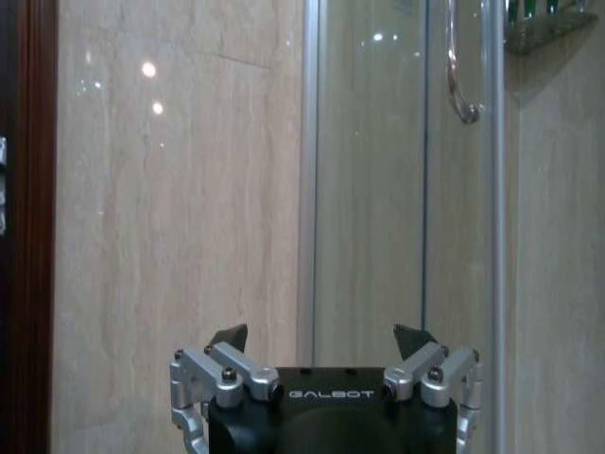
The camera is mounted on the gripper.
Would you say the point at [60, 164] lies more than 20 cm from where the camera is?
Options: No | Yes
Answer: Yes
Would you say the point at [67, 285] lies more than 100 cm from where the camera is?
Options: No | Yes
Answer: No
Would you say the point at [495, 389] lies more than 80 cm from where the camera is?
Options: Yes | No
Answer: No
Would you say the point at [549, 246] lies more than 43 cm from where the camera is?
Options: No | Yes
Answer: Yes
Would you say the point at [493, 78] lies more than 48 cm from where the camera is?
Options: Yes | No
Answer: No
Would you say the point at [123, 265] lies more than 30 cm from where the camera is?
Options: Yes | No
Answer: Yes
